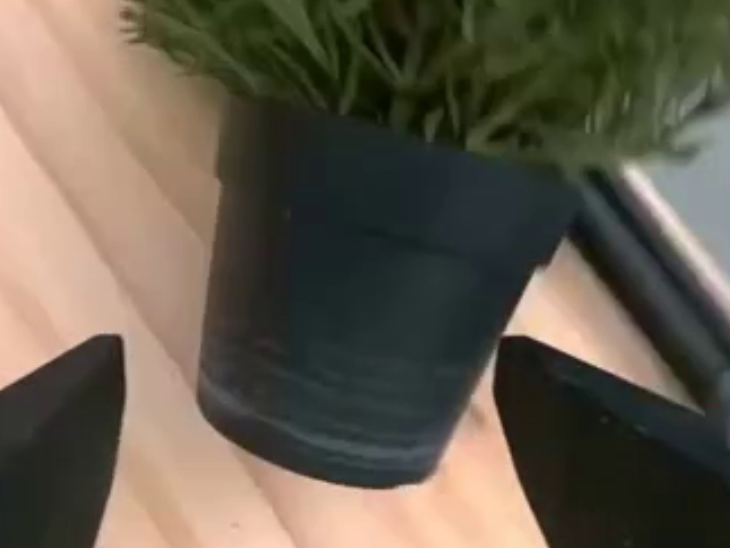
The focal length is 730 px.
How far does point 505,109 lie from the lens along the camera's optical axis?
0.153 m

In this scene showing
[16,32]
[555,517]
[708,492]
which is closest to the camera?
[708,492]

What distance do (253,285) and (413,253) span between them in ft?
0.124

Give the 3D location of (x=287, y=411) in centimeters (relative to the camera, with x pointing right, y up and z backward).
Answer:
(-1.8, -3.1, -16.9)

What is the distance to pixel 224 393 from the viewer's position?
174 mm

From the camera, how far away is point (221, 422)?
17.6cm

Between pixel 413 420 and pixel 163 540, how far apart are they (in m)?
0.092

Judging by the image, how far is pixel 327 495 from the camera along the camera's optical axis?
0.762 ft

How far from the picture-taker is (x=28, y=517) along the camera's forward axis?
0.224 feet

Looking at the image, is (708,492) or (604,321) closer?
(708,492)

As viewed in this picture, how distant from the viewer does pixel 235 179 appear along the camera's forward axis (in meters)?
0.164

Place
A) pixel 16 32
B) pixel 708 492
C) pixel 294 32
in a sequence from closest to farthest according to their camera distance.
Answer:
pixel 708 492, pixel 294 32, pixel 16 32

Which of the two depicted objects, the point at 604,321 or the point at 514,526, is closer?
the point at 514,526

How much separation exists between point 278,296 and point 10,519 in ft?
0.332

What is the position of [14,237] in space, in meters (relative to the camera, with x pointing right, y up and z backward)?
(-0.108, 0.011, -0.211)

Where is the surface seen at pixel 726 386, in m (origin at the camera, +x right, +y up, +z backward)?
(0.118, -0.037, -0.265)

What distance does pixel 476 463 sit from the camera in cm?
25.1

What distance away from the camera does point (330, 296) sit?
0.522 feet

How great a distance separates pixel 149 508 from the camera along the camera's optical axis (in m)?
0.213

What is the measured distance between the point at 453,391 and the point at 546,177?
5.4 cm

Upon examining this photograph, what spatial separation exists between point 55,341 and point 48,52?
9.4cm

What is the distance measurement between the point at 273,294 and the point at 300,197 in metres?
0.024

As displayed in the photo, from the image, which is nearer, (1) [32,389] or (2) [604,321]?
(1) [32,389]
